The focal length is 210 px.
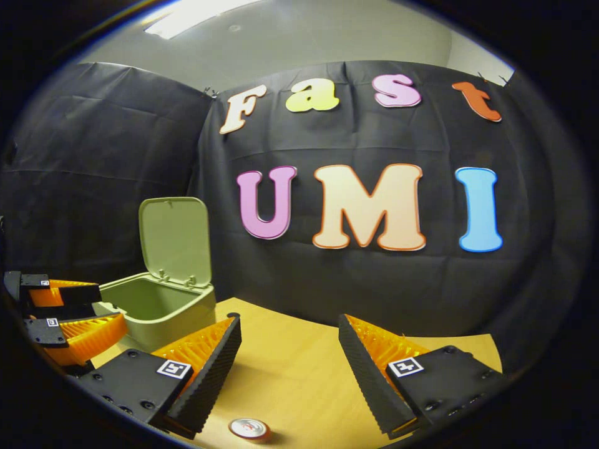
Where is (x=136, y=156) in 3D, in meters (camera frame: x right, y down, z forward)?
(-0.810, -0.428, 0.741)

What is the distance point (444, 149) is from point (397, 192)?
25.6 centimetres

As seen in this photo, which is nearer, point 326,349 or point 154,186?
point 326,349

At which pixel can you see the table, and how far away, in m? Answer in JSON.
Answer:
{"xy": [292, 374], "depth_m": 0.380}

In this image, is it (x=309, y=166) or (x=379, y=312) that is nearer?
(x=379, y=312)

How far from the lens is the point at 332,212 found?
0.68 metres

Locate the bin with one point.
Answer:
[160,308]

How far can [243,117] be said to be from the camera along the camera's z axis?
91.0 cm

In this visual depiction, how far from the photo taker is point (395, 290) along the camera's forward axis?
566 mm

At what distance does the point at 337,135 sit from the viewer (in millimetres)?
689

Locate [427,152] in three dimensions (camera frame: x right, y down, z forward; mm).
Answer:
(418, -278, 542)

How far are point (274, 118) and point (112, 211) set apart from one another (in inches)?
36.00

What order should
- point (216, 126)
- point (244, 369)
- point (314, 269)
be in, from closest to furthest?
1. point (244, 369)
2. point (314, 269)
3. point (216, 126)

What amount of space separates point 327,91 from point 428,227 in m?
0.73

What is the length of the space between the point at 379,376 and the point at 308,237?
65.5 centimetres

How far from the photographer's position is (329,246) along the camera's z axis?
679mm

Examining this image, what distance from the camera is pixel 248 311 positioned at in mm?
748

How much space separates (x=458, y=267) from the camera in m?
0.47

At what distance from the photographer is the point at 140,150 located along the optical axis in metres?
0.76
